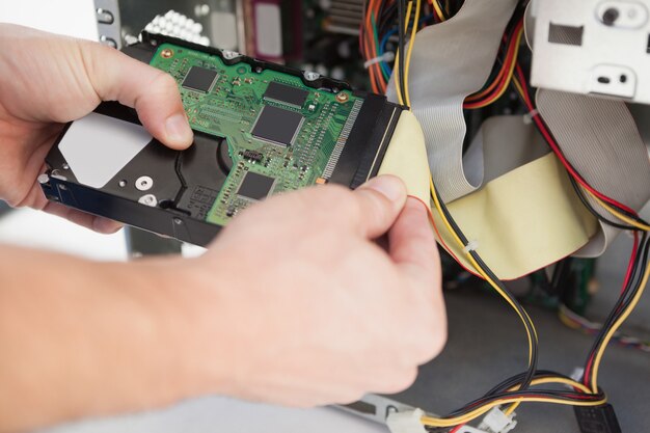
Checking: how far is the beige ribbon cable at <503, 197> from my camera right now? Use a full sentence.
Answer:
From the viewpoint of this photo, the beige ribbon cable at <503, 197> is 58.9 centimeters away.
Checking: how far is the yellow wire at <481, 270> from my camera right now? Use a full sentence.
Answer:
From the viewpoint of this photo, the yellow wire at <481, 270> is 56.1 centimeters away.
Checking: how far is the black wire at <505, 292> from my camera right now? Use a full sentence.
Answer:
From the viewpoint of this photo, the black wire at <505, 292> is 55.5 centimeters away.
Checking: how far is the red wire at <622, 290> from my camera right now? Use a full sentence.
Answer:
From the viewpoint of this photo, the red wire at <622, 290> is 60.0 centimeters away.
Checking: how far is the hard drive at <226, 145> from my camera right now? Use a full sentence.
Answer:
From the viewpoint of this photo, the hard drive at <226, 145> is 56.2 centimeters away.
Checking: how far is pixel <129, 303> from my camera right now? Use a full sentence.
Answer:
From the viewpoint of this photo, pixel <129, 303> is 40.7 centimeters away.
